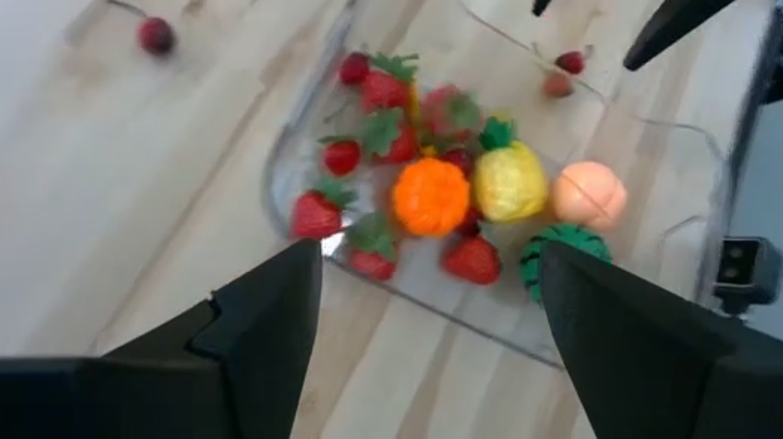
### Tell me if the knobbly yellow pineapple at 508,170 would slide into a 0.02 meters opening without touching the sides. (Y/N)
N

